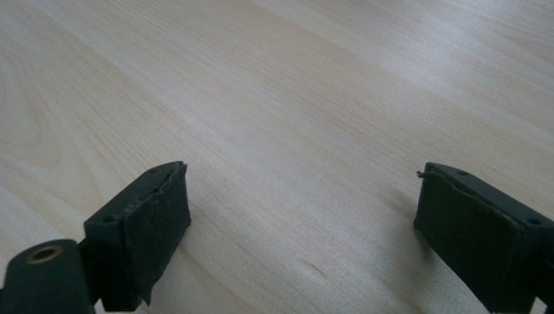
Check whether the pale wooden tabletop at pixel 314,98 lies at a greater depth than the spot at pixel 118,296. Write 1 for yes and 0 for no. 1
What's the distance from my viewpoint to the spot at pixel 278,144? Use a full sentence. The spot at pixel 278,144 sits 0.119 m from the camera.
From where this photo was taken, how far away is the spot at pixel 550,127? Use a full sentence. From the look of it, the spot at pixel 550,127 is 0.123 m from the camera.
What's the depth of the spot at pixel 141,83 in this frame? Use a full sentence. The camera sees the spot at pixel 141,83 at a depth of 0.134 m.
